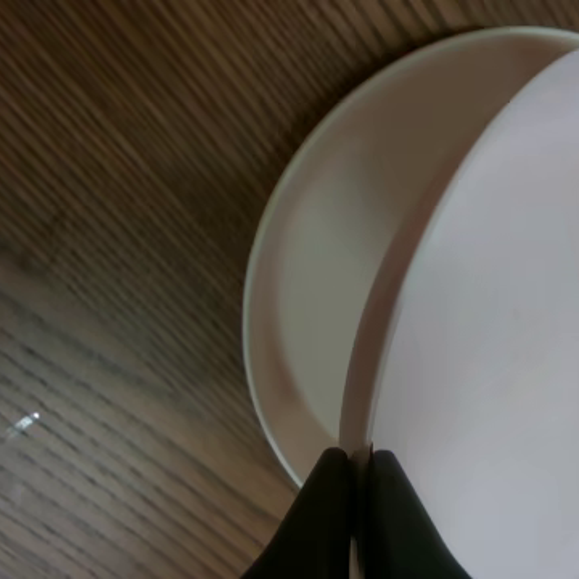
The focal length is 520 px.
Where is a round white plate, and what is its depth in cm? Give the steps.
Position in the image: (396, 135)
Endpoints: (252, 398), (486, 30)
Span in pixels = √((486 − 252)² + (398 − 30)²) = 436 px
Actual span ≈ 14.6 cm
Distance from the camera = focal length × actual span / span in pixels = 520 × 14.6 / 436 = 17.4 cm
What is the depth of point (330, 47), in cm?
16.9
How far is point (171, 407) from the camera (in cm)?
18.7
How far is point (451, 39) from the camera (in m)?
0.17
